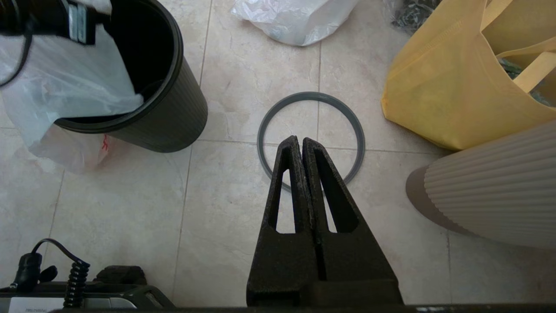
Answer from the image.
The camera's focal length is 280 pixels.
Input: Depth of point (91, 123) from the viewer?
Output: around 40.9 cm
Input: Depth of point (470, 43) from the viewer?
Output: around 42.0 cm
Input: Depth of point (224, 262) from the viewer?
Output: around 62.0 cm
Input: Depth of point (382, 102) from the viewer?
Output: around 66.8 cm
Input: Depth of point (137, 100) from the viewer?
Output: around 43.8 cm
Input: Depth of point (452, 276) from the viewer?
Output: around 59.9 cm
